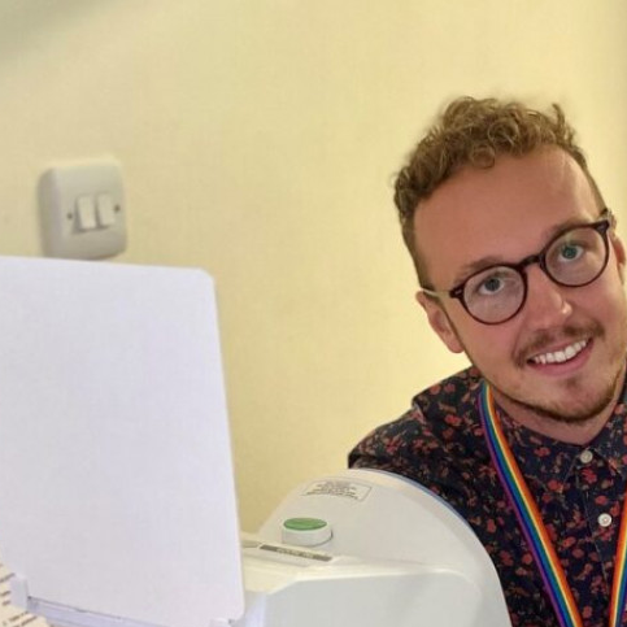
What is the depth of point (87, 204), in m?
1.304
